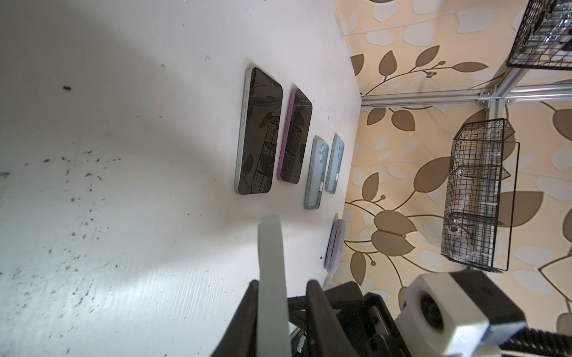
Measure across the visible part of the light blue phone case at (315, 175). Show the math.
True size ≈ 15.6 cm
Endpoints: (311, 209), (321, 139)
Size in the image = √((321 − 311)² + (209 − 139)²) = 71 px
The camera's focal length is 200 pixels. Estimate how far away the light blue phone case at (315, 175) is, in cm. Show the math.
Distance from the camera = focal length × true size / size in the image = 200 × 15.6 / 71 = 43.9 cm
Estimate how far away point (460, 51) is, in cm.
53.5
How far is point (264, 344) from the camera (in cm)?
6.3
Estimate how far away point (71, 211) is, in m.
0.125
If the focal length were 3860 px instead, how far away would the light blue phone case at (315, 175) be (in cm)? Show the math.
Distance from the camera = focal length × true size / size in the image = 3860 × 15.6 / 71 = 848.1 cm
